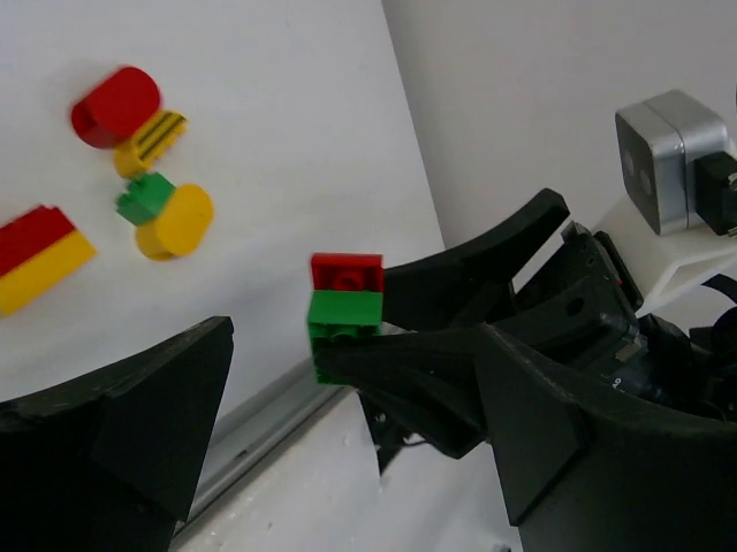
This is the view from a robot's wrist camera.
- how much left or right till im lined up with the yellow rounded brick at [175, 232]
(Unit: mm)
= left: 142
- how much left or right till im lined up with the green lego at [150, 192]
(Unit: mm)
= left: 156
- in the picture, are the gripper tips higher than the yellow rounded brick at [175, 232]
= No.
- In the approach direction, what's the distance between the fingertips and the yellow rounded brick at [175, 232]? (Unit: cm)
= 16.2
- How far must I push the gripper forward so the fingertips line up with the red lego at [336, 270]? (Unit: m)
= 0.049
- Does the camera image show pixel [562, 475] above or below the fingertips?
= Below.
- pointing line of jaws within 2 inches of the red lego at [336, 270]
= Yes.
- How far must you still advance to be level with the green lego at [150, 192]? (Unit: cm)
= 17.6
